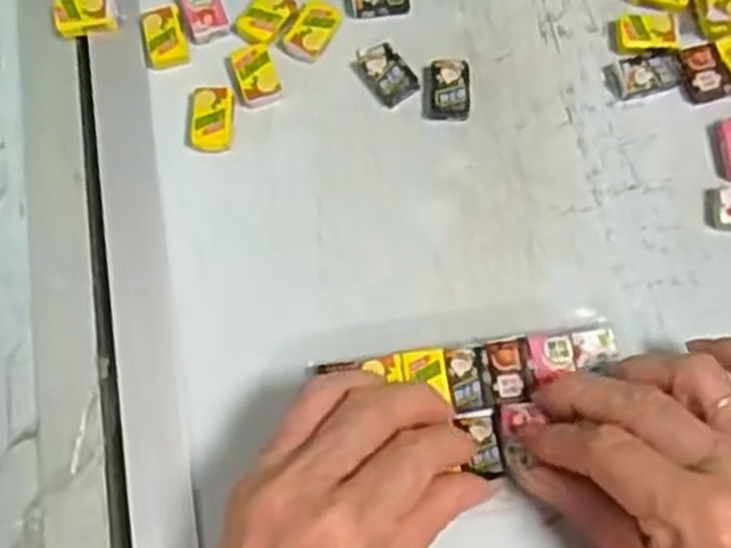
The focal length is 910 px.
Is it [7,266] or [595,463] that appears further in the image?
[7,266]

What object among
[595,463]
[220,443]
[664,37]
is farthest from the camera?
[664,37]

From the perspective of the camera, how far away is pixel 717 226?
14.82 inches

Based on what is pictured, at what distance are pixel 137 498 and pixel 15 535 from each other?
49mm

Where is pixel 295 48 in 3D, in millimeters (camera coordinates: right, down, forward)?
(-31, -99, 399)

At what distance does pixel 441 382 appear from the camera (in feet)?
1.161

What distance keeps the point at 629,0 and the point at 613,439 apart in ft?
0.700

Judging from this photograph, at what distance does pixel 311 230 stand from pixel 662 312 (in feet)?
0.483

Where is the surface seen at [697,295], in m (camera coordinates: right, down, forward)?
(0.135, 0.009, 0.371)

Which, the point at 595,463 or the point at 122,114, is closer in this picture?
the point at 595,463

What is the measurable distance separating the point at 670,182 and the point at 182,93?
0.214 m

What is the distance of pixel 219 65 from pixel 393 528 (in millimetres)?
218

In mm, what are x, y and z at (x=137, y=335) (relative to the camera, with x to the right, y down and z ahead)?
(-92, 24, 370)

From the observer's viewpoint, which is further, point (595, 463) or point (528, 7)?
point (528, 7)

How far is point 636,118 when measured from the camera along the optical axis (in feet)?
1.298

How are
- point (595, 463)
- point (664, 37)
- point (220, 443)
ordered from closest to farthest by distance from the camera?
point (595, 463)
point (220, 443)
point (664, 37)

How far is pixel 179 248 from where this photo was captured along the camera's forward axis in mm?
378

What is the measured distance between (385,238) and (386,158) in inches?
1.41

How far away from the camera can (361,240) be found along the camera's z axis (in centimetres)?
38.1

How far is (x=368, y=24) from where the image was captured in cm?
40.3

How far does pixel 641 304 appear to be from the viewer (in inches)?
14.59

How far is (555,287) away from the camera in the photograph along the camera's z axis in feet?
1.215

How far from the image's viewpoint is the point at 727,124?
0.384 meters
